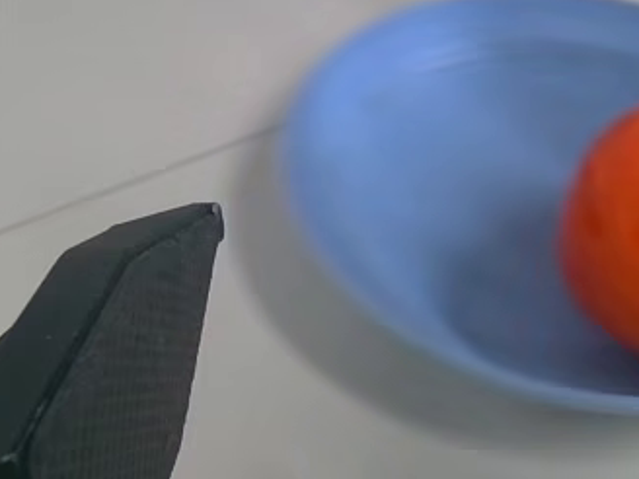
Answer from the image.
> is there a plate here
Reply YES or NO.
YES.
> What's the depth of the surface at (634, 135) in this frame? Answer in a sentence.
The camera's distance to the surface at (634, 135) comes out to 185 mm.
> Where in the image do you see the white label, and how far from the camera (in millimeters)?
I can't tell, because I don't see any white label.
